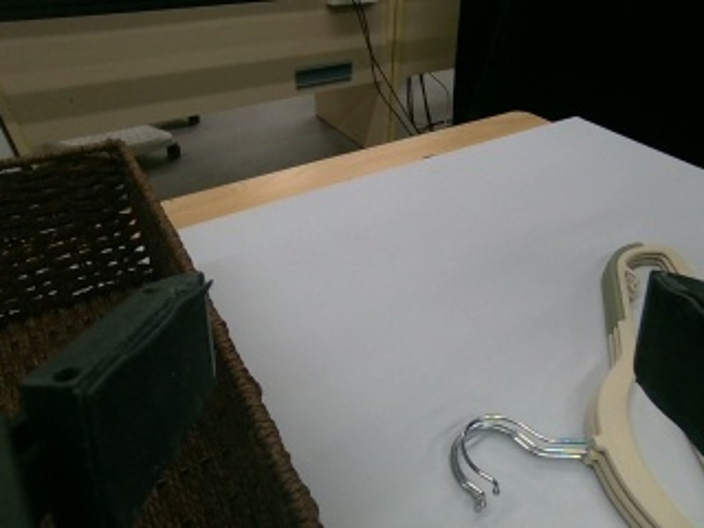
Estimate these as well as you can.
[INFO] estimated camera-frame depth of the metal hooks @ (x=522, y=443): 28.0 cm.
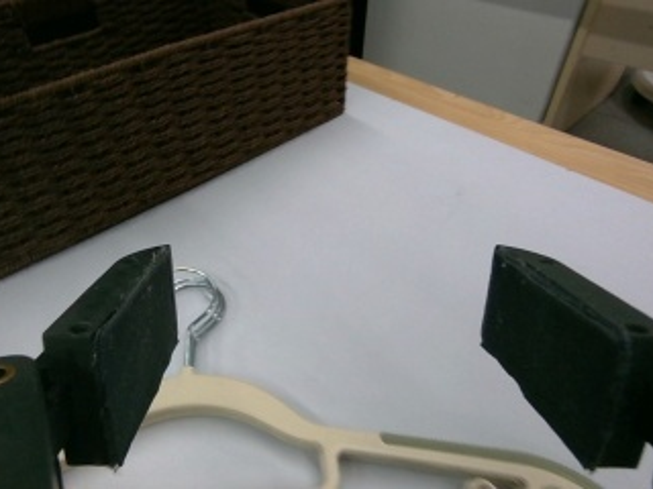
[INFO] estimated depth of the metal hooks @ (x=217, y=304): 29.8 cm.
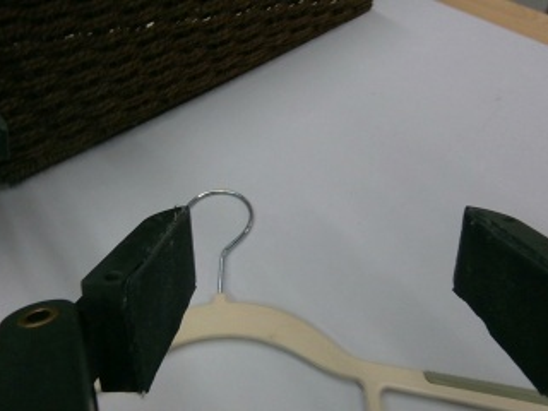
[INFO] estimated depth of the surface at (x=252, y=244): 22.9 cm.
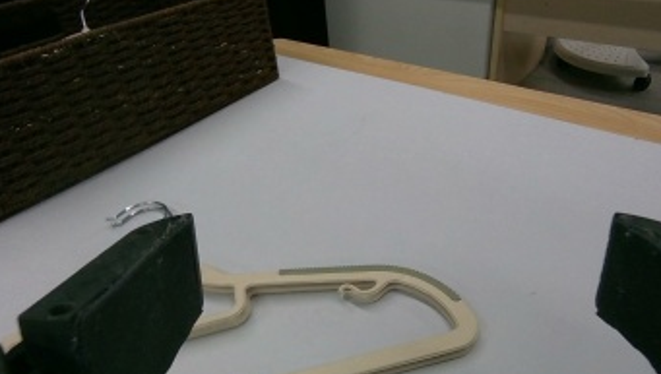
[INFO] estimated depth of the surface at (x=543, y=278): 26.4 cm.
